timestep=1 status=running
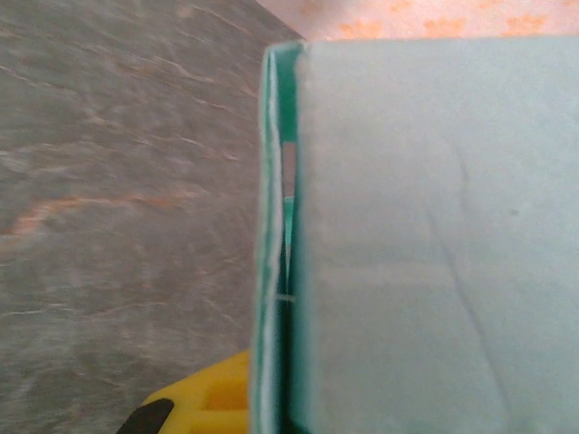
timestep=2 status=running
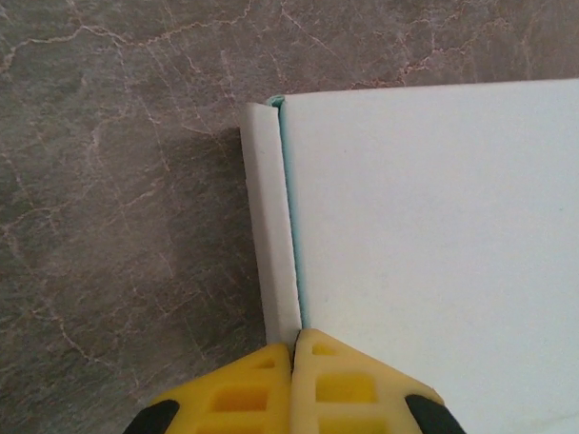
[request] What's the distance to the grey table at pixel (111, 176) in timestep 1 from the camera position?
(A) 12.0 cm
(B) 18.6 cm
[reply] (B)
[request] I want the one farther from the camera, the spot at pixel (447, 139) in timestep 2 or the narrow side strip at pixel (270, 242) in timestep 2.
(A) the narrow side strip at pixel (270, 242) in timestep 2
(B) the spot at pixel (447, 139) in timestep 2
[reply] (B)
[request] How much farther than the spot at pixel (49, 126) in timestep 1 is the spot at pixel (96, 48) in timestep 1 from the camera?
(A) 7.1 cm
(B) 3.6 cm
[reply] (B)
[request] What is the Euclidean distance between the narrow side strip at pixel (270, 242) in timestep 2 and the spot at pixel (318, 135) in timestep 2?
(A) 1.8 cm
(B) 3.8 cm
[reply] (B)
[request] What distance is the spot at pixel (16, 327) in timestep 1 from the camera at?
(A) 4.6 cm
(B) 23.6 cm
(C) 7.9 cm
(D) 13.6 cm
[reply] (D)
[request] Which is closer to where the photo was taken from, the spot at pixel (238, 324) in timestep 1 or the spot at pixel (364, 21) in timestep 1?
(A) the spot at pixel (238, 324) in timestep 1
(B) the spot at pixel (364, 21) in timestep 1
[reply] (A)
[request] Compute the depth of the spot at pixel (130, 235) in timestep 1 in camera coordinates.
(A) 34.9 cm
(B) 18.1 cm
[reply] (B)
